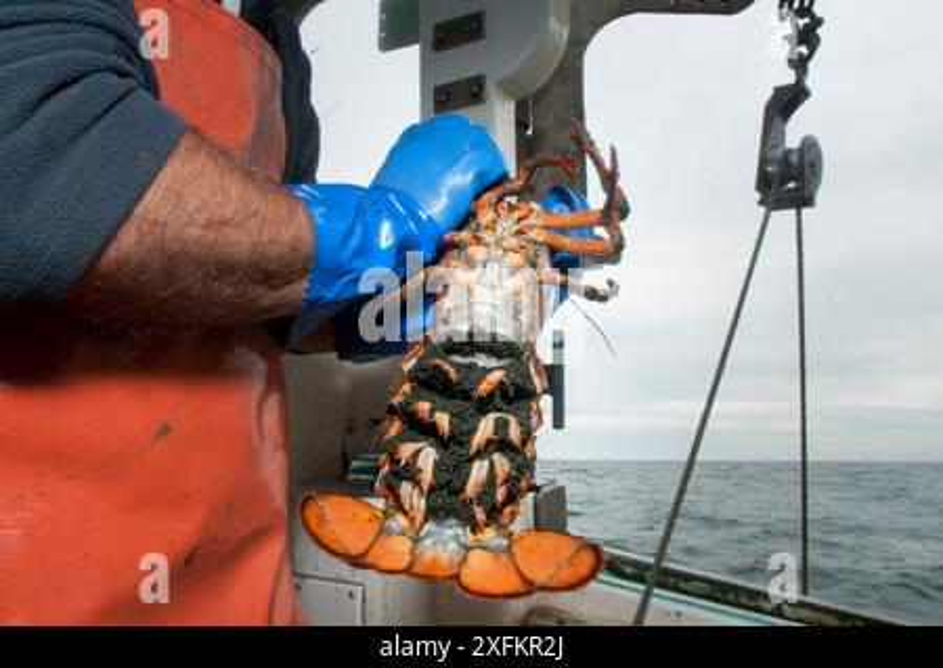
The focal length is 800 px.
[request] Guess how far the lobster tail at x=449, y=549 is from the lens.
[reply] about 0.535 m
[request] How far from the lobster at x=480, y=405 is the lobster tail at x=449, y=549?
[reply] about 0.100 m
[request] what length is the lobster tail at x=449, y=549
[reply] about 0.198 m
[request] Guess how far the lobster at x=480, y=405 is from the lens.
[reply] about 0.561 m
